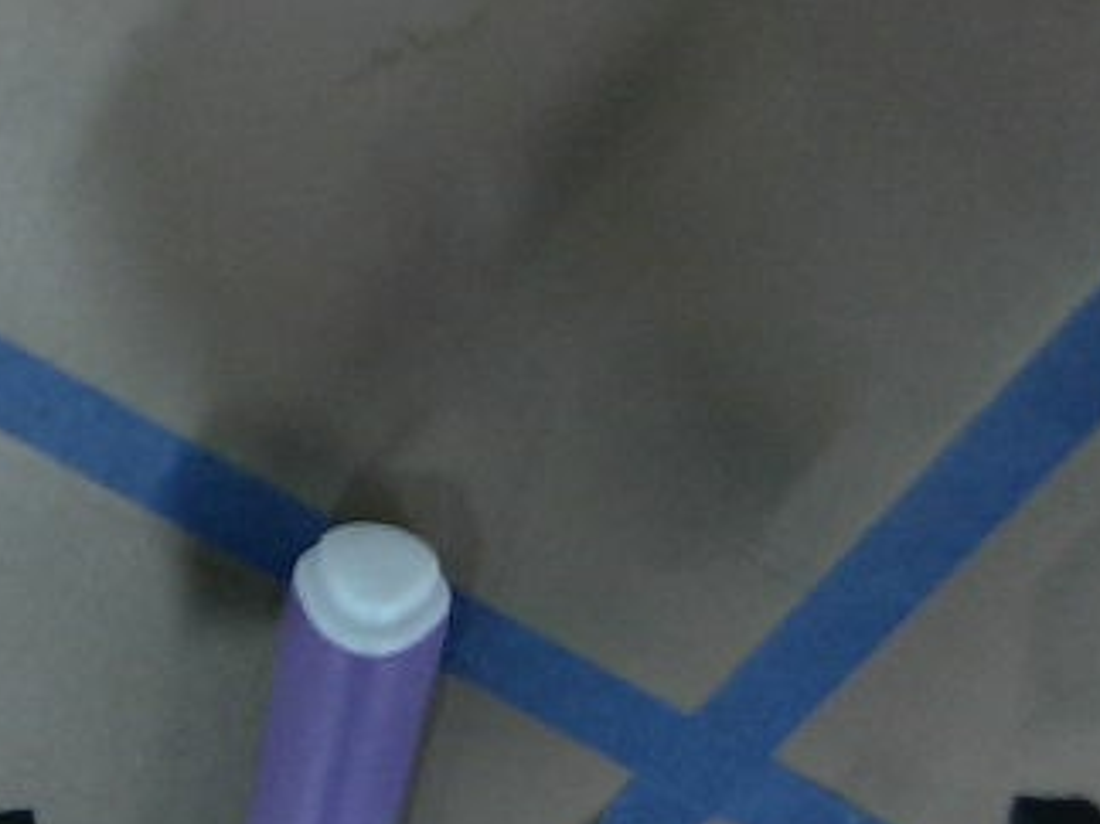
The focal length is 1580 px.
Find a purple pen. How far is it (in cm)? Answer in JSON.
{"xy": [369, 597], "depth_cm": 15.2}
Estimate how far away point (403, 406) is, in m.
0.155
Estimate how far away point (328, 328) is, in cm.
15.2
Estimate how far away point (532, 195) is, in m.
0.144
